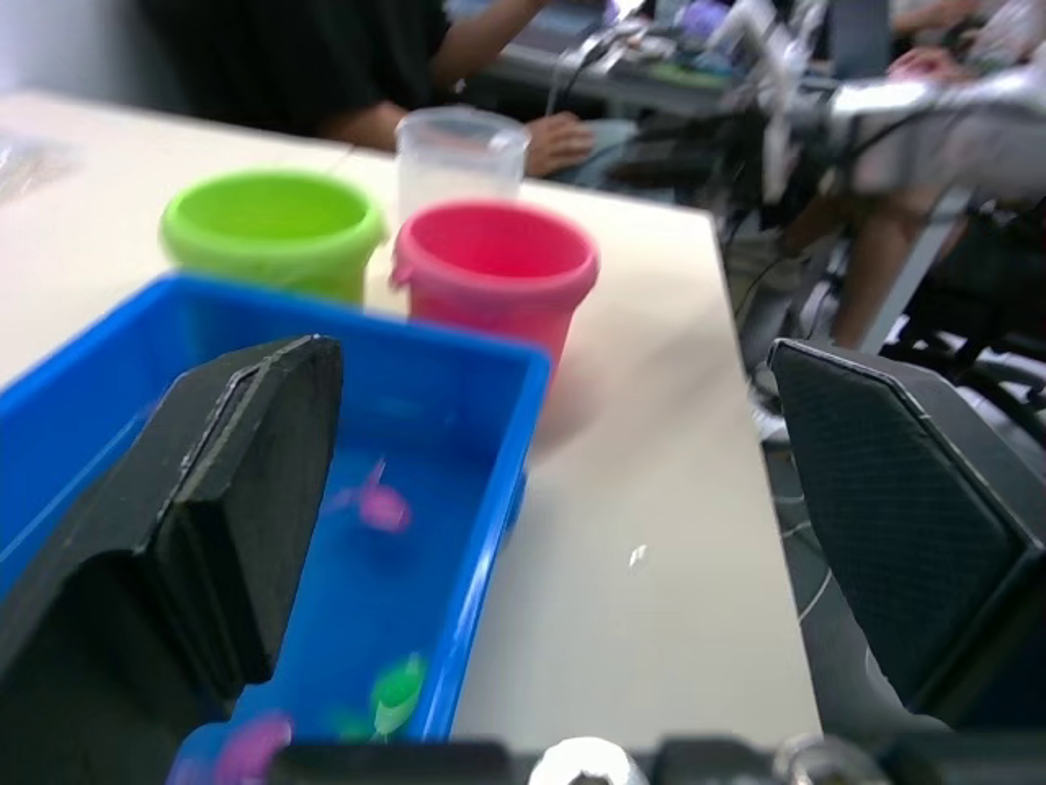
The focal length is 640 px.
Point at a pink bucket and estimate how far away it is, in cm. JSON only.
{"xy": [466, 282], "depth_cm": 31.1}
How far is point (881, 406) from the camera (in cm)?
7.1
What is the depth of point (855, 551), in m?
0.08
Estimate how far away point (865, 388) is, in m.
0.07
